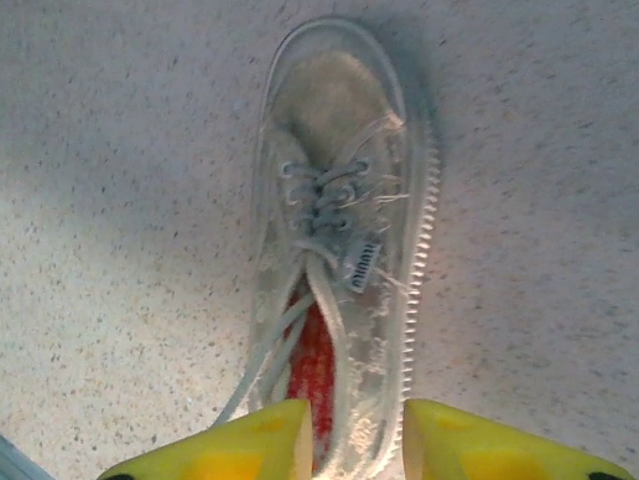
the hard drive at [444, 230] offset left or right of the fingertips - hard drive not found
approach-axis distance from fingertips to the sneaker at [337, 272] - 0.121 metres
